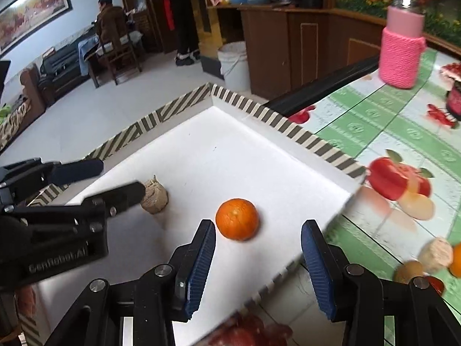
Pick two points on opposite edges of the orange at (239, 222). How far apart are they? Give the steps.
True size ≈ 3.4 cm
Edge pixels: (228, 199), (247, 240)
Size in the image = √((247 − 228)² + (240 − 199)²) = 45 px
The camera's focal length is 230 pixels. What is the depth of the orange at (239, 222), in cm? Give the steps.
Depth = focal length × true size ÷ size in the image = 230 × 3.4 ÷ 45 = 17.4 cm
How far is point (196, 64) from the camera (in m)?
2.485
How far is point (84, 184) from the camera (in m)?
0.221
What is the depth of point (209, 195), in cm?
21.2
